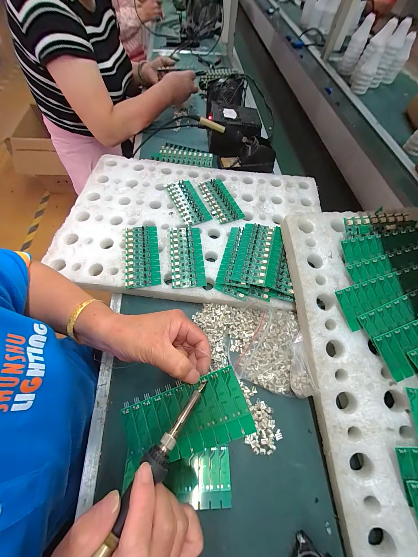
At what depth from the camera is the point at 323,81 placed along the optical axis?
1.118m

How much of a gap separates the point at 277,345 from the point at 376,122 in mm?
1026

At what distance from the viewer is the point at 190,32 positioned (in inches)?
47.25

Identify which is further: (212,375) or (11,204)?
(11,204)

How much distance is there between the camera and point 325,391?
291 millimetres

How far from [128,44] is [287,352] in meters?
2.088

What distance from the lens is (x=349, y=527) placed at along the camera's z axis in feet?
0.804

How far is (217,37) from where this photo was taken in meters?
1.040

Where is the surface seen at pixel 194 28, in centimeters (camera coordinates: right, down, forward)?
(-7.8, -137.9, 115.1)

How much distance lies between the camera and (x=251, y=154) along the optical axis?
22.43 inches

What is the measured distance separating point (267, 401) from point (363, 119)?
3.733 feet

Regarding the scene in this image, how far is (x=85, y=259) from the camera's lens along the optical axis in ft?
1.310

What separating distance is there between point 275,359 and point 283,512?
187mm

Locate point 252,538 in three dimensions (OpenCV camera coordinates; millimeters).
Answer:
(54, 323, 260)

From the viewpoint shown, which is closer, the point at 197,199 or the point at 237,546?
the point at 237,546

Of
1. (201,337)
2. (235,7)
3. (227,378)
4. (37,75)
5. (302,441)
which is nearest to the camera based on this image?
(227,378)

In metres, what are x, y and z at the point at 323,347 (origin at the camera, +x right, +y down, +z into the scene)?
(0.169, 0.102, 0.309)

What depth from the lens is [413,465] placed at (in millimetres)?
240

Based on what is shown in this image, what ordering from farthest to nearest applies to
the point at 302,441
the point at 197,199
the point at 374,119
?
the point at 374,119, the point at 197,199, the point at 302,441

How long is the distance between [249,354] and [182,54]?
1.446 meters

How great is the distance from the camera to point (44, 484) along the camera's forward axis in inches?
7.54

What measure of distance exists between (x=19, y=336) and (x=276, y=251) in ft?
1.262
